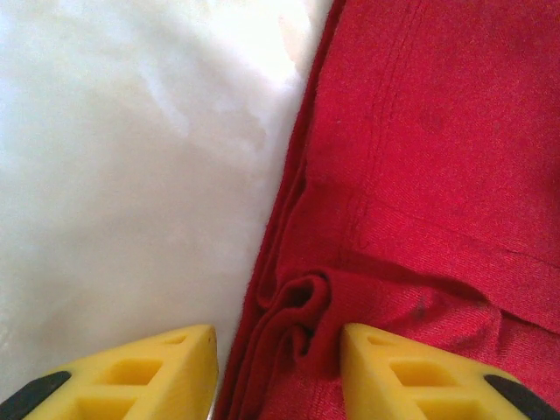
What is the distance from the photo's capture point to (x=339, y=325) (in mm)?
92

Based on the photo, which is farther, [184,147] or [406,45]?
[406,45]

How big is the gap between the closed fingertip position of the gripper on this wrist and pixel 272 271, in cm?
1.8

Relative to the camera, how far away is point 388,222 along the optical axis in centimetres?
10.7

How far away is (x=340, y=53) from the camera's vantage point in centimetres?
9.9

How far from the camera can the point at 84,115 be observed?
0.077 m

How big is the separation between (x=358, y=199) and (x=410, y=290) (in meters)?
0.033

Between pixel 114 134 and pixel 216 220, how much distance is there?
1.26 inches

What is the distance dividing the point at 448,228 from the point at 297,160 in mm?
62

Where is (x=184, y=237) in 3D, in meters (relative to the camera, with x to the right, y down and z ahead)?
(-0.023, 0.006, 0.088)

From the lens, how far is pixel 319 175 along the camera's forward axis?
0.097 meters

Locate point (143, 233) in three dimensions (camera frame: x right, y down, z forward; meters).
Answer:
(-0.032, 0.005, 0.084)

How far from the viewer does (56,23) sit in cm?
7.4

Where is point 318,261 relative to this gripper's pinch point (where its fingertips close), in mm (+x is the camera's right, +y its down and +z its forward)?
(12, -21, 3)

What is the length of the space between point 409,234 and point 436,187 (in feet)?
0.066

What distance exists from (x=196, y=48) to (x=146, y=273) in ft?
0.189

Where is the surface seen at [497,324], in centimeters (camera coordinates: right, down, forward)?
(8.0, 4.0, 12.3)

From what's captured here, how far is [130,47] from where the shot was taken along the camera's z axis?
0.263 ft

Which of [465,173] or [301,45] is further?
[465,173]

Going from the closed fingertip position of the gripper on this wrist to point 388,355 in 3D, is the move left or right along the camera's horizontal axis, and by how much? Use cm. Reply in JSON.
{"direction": "right", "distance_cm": 2.3}

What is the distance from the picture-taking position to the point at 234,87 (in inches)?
3.58

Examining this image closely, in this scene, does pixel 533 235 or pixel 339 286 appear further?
pixel 533 235

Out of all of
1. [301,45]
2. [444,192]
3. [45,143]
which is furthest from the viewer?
[444,192]

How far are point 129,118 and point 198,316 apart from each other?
52 millimetres

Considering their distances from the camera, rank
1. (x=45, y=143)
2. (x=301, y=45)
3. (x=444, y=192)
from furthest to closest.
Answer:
(x=444, y=192), (x=301, y=45), (x=45, y=143)

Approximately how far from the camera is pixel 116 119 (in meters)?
0.080

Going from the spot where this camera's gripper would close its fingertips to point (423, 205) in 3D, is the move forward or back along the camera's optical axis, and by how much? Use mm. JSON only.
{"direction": "forward", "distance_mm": 20}
